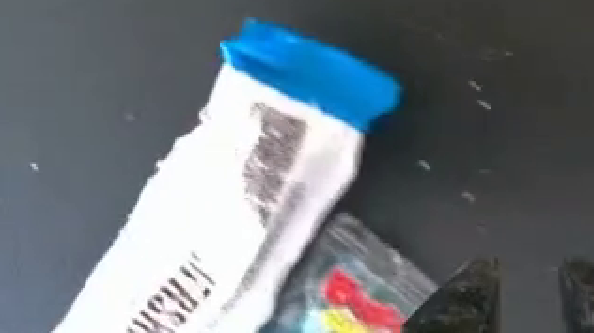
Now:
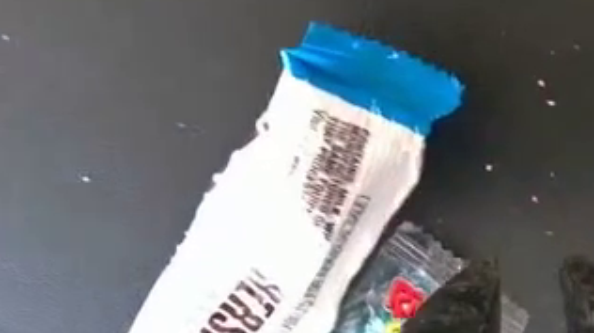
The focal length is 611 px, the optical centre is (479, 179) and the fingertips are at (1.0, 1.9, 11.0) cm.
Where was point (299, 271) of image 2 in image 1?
[238, 258]
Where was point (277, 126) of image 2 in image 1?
[218, 116]
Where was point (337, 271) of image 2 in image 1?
[275, 259]
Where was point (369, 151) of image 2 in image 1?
[306, 143]
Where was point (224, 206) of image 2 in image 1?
[167, 192]
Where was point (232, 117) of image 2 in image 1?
[173, 107]
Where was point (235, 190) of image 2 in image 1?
[179, 178]
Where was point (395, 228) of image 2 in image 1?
[333, 219]
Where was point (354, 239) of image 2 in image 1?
[291, 228]
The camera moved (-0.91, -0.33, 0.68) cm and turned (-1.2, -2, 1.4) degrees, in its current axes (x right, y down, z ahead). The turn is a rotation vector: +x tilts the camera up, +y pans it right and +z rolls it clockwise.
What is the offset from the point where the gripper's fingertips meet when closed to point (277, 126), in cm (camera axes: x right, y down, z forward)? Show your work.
In image 1: (218, 116)
Lens distortion: small
With the camera's turn undone = (218, 116) rotated by (1.2, 2, -1.4) degrees = (241, 110)
Shift in x = 241 - 277 = -36 px
Pixels from centre = 241 - 479 = -238 px
Depth = (focal length · move right - pixels from centre · move ahead) / shift = (611 · (-0.91) - (-238) · 0.68) / (-36) = (-556.01 - (-161.84)) / (-36) = -394.17 / (-36) = 10.9 cm
Right of the camera = (x - centre x) · depth / focal length = (277 - 479) · 10.9 / 611 = -3.6 cm
Down from the camera = (y - centre y) · depth / focal length = (126 - 179) · 10.9 / 611 = -0.9 cm
From the fingertips = (right, down, depth) - fingertips = (-3.6, -0.9, 10.9) - (1.0, 1.9, 11.0) = (-4.6, -2.8, -0.1) cm
Is that point where the fingertips would close? no
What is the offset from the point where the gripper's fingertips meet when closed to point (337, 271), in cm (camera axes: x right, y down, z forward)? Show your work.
In image 1: (275, 259)
Lens distortion: small
With the camera's turn undone = (275, 259) rotated by (1.2, 2, -1.4) degrees = (301, 250)
Shift in x = 301 - 337 = -36 px
Pixels from centre = 301 - 479 = -178 px
Depth = (focal length · move right - pixels from centre · move ahead) / shift = (611 · (-0.91) - (-178) · 0.68) / (-36) = (-556.01 - (-121.04)) / (-36) = -434.97 / (-36) = 12.1 cm
Right of the camera = (x - centre x) · depth / focal length = (337 - 479) · 12.1 / 611 = -2.8 cm
Down from the camera = (y - centre y) · depth / focal length = (271 - 179) · 12.1 / 611 = 1.8 cm
From the fingertips = (right, down, depth) - fingertips = (-2.8, 1.8, 12.1) - (1.0, 1.9, 11.0) = (-3.8, -0.1, 1.1) cm
Is that point where the fingertips would close? maybe
